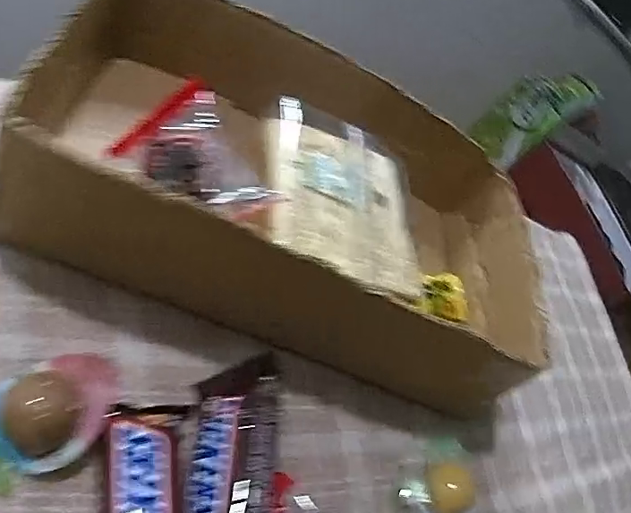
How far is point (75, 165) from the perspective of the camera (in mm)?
164

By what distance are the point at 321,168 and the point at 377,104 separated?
0.276 feet

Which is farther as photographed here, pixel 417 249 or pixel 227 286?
pixel 417 249

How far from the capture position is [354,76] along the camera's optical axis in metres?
0.324

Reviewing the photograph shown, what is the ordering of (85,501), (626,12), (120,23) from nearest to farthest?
(85,501), (120,23), (626,12)

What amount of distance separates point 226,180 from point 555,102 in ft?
2.780

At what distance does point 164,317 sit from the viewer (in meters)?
0.222

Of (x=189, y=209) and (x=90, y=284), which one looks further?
(x=90, y=284)

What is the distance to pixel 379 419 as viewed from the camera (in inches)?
9.98

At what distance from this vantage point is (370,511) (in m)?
0.220

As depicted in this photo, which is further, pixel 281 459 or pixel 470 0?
pixel 470 0

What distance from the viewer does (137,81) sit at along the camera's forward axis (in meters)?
0.298

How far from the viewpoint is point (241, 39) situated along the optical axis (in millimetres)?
305

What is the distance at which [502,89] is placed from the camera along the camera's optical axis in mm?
943

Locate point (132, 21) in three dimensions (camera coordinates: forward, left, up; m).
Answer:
(0.289, 0.098, 0.142)

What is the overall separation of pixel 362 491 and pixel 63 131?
0.724 feet

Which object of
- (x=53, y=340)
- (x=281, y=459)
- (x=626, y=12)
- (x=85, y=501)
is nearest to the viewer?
(x=85, y=501)

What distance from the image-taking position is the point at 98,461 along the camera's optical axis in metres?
0.171

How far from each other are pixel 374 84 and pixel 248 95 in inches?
2.99

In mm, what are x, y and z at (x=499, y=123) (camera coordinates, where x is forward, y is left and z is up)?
(974, -343, 260)

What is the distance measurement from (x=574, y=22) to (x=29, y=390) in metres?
0.978

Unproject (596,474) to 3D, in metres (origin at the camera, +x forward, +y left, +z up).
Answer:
(0.336, -0.207, -0.141)

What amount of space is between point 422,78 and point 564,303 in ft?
1.832
